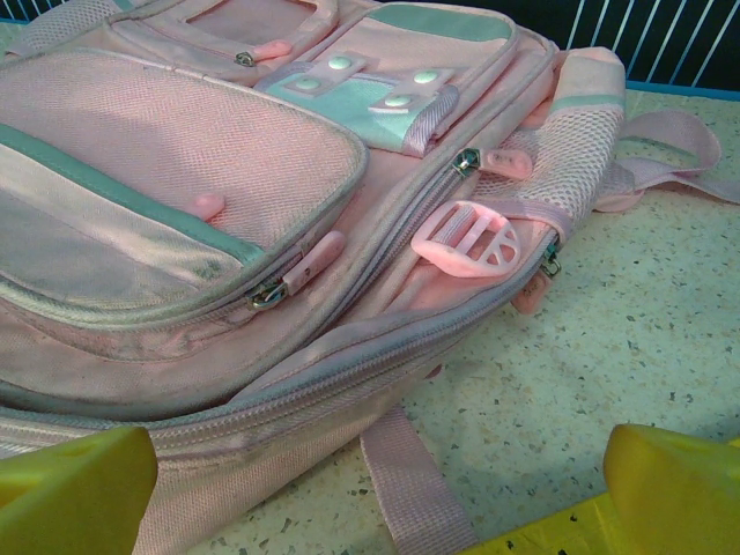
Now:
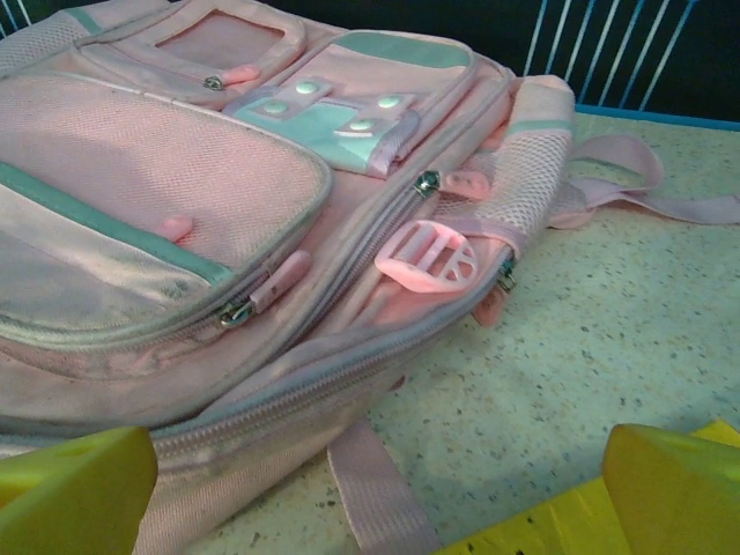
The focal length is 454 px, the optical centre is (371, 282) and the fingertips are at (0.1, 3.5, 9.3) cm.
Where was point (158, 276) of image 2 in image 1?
[189, 256]
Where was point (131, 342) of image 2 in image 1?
[163, 323]
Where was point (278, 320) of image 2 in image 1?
[311, 303]
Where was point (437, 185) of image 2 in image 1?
[477, 164]
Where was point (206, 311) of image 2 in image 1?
[238, 292]
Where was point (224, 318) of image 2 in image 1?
[257, 300]
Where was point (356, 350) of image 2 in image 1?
[393, 336]
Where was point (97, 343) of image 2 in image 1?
[129, 323]
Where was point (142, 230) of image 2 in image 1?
[174, 209]
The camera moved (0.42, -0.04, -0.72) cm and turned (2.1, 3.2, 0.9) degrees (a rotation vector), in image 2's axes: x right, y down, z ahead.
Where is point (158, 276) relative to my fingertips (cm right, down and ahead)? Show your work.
Same point in image 1: (189, 256)
Lens distortion: small
With the camera's turn undone = (189, 256) rotated by (-2.1, -3.2, -0.9) degrees = (159, 275)
Disparity in x = 159 - 158 = 1 px, too small to triangulate
Estimated depth: about 15.5 cm
Right of the camera = (x - centre x) * depth / focal length = (158 - 371) * 15.5 / 454 = -7.3 cm
Down from the camera = (y - centre y) * depth / focal length = (276 - 282) * 15.5 / 454 = -0.2 cm
Offset = (right, down, depth) - fingertips = (-7.3, -0.2, 15.5) - (0.1, 3.5, 9.3) = (-7.4, -3.7, 6.2) cm
Would the fingertips close on that exact spot? no
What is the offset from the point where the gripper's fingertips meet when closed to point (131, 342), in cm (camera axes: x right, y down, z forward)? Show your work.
Same point in image 1: (163, 323)
Lens distortion: small
With the camera's turn undone = (163, 323) rotated by (-2.1, -3.2, -0.9) degrees = (131, 345)
Disparity in y = 345 - 342 = 3 px, too small to triangulate
Estimated depth: about 14.2 cm
Right of the camera = (x - centre x) * depth / focal length = (131 - 371) * 14.2 / 454 = -7.5 cm
Down from the camera = (y - centre y) * depth / focal length = (342 - 282) * 14.2 / 454 = 1.9 cm
Offset = (right, down, depth) - fingertips = (-7.5, 1.9, 14.2) - (0.1, 3.5, 9.3) = (-7.6, -1.6, 4.9) cm
Would the fingertips close on that exact spot? no
